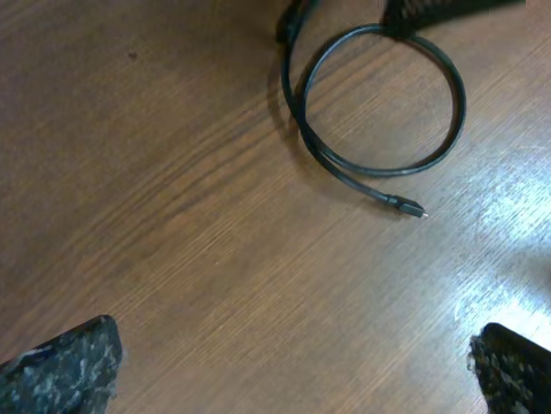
Input: Checking: how far is the point at x=52, y=138 from my camera right now (cm)?
Output: 25 centimeters.
Input: How far is the point at x=382, y=128 from where the picture was taken (cm)?
Output: 28 centimeters.
Input: Can you tell if the point at x=303, y=335 is more than 40 centimeters away from the camera?
Output: No.
Input: Could you check if the point at x=156, y=32 is closer to the camera than 50 centimeters?
Output: Yes.
Input: what depth is the point at x=113, y=159 at
(Unit: cm)
Output: 25 centimeters.
Input: Tell me the distance from the viewpoint to the point at x=211, y=24. (Unit: cm)
Output: 27 centimeters.
Input: How far does the camera sit from the point at x=168, y=102 (cm)?
Output: 26 centimeters.
